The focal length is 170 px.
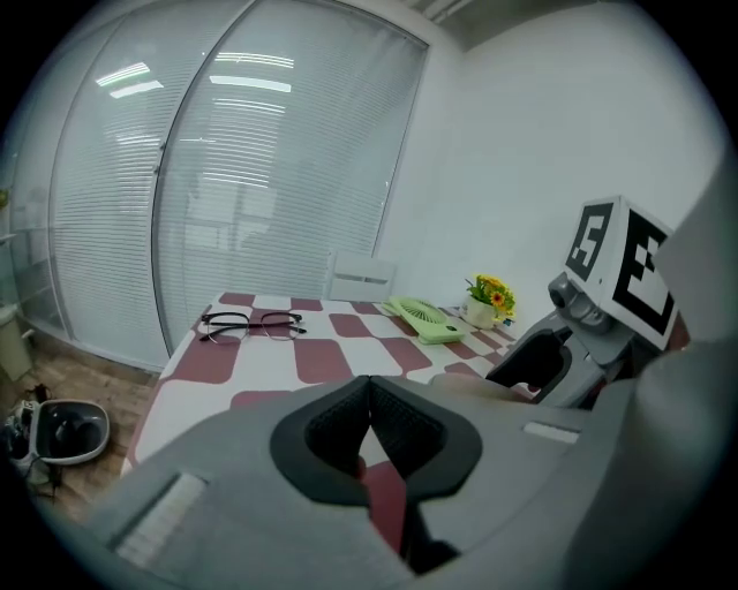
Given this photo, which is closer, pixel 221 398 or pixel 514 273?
pixel 221 398

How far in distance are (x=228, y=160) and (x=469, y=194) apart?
1034 mm

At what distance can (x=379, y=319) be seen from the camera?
36.3 centimetres

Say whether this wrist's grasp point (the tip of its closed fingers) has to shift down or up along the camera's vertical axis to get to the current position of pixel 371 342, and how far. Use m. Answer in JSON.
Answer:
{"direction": "down", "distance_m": 0.025}

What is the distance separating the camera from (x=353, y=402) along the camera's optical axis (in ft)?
0.262

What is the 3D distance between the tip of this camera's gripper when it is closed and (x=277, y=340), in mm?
169

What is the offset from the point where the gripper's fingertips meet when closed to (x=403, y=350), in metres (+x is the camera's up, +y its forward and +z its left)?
(-0.039, 0.161, -0.047)

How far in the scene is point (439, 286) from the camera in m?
0.780

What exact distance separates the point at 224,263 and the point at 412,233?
93.9 centimetres

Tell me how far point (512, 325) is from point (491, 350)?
256 millimetres

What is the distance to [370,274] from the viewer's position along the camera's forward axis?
2.854 feet

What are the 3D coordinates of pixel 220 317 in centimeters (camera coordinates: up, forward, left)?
(-3.4, 20.6, 21.4)

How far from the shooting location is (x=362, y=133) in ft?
2.098

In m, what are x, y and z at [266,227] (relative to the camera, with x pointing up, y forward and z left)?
(0.282, 0.648, 0.431)

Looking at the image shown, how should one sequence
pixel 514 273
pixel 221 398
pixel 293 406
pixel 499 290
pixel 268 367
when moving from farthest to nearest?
1. pixel 514 273
2. pixel 499 290
3. pixel 268 367
4. pixel 221 398
5. pixel 293 406

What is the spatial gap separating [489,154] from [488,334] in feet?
2.507

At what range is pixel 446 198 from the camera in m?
0.770

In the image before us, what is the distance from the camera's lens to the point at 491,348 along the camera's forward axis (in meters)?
0.348

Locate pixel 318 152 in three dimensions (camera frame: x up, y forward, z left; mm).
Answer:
(611, 612, 215)

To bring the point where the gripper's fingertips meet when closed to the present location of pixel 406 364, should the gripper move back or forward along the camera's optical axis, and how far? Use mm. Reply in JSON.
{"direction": "forward", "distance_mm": 127}

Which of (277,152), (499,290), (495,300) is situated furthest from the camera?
(277,152)

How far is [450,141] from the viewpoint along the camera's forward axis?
73.1 cm

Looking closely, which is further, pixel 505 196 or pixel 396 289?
pixel 396 289

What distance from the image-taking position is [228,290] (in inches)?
26.18

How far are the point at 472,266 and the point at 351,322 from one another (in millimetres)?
579

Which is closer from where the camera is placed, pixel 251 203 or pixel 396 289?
pixel 251 203

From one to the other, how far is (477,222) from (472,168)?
289mm
